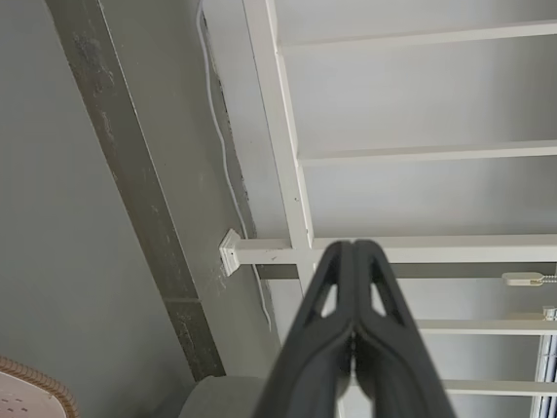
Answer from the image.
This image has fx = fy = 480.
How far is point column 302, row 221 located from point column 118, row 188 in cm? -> Around 31.7 centimetres, point to point.
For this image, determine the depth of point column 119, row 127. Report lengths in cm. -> Roughly 72.2 centimetres.
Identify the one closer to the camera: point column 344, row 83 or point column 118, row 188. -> Point column 118, row 188, by the look of it.
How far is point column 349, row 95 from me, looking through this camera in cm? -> About 100.7 centimetres.
